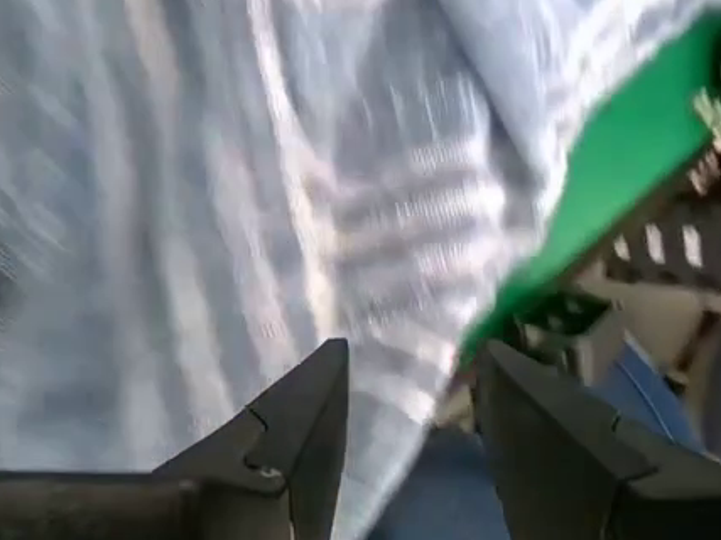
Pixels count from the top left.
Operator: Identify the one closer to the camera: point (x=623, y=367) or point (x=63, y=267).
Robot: point (x=63, y=267)
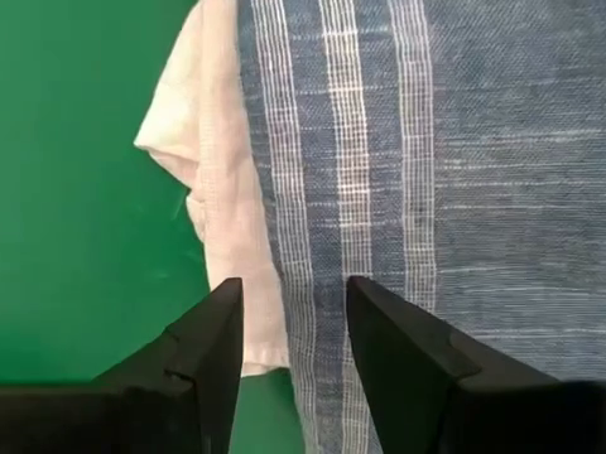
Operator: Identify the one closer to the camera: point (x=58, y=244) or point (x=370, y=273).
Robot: point (x=370, y=273)
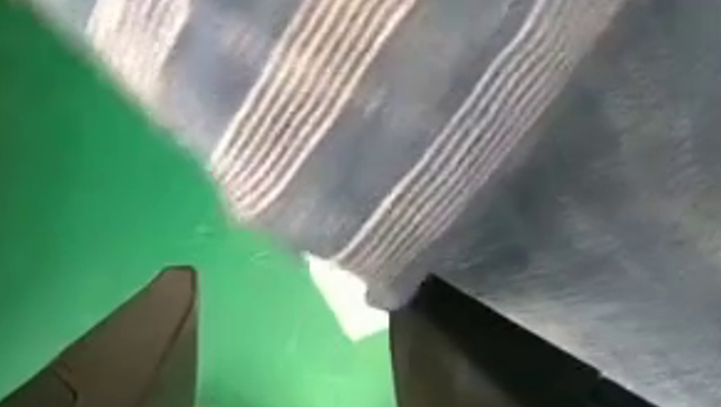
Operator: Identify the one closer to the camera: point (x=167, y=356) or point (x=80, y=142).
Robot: point (x=167, y=356)
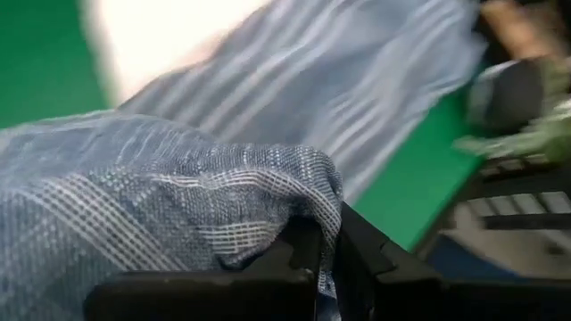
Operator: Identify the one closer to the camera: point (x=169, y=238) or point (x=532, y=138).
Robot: point (x=169, y=238)
